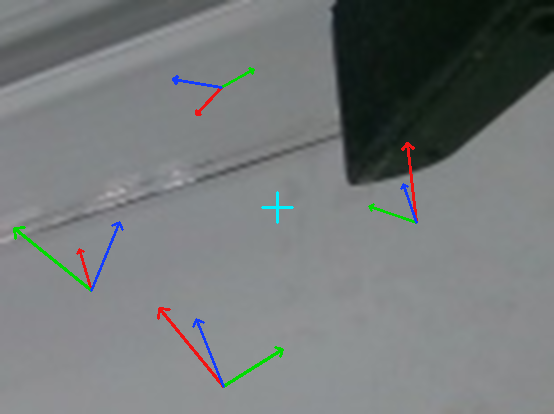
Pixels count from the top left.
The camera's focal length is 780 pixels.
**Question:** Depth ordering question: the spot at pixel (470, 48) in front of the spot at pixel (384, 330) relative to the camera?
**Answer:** Yep

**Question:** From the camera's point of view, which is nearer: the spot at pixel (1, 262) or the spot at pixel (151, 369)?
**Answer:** The spot at pixel (1, 262)

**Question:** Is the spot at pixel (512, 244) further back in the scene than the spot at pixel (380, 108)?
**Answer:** Yep

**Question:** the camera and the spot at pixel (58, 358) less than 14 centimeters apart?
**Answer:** Nope

